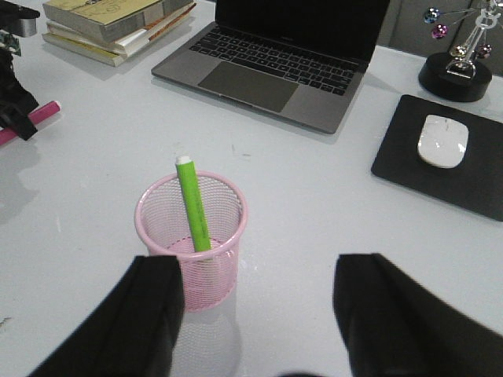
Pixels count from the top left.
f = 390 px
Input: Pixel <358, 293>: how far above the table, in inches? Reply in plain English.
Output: Measured up from the table, pixel <358, 293> is at 10.2 in.
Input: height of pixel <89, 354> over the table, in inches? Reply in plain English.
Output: Relative to the table, the height of pixel <89, 354> is 10.5 in.
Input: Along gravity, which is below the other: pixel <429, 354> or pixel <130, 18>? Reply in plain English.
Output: Of pixel <429, 354> and pixel <130, 18>, pixel <130, 18> is lower.
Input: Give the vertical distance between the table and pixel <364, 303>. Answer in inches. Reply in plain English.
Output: Measured up from the table, pixel <364, 303> is at 10.2 in.
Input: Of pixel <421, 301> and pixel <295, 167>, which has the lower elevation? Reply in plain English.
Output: Of pixel <421, 301> and pixel <295, 167>, pixel <295, 167> is lower.
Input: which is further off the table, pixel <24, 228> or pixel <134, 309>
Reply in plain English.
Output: The one that's higher is pixel <134, 309>.
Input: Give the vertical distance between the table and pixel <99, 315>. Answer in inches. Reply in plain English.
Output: Measured up from the table, pixel <99, 315> is at 10.2 in.
